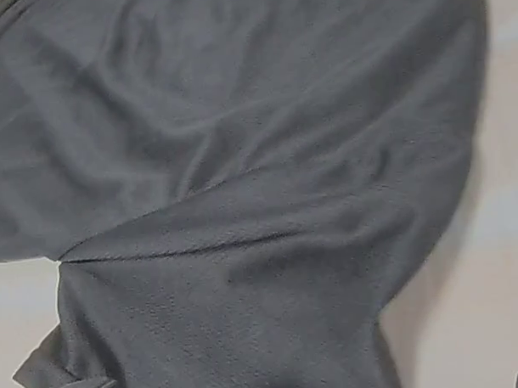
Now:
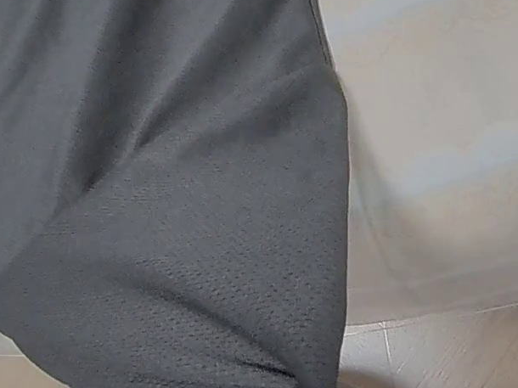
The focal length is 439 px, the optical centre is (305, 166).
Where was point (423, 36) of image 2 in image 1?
out of view
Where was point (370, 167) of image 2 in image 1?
out of view
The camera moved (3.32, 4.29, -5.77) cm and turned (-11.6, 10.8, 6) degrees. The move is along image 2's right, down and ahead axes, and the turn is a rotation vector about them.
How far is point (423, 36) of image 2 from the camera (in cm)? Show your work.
Same point in image 1: out of view, so can't triangulate
Depth ≈ 17.7 cm
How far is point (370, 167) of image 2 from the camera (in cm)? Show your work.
Same point in image 1: out of view, so can't triangulate
Depth ≈ 17.1 cm
